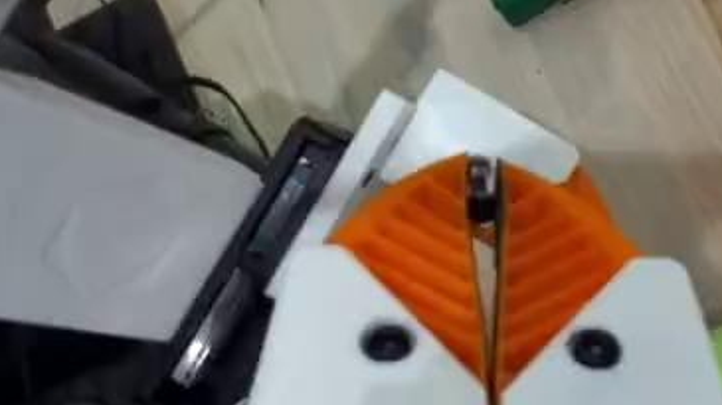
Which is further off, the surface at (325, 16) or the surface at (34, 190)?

the surface at (325, 16)

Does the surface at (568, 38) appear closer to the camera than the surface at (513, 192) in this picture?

no

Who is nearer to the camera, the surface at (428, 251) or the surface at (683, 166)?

the surface at (428, 251)

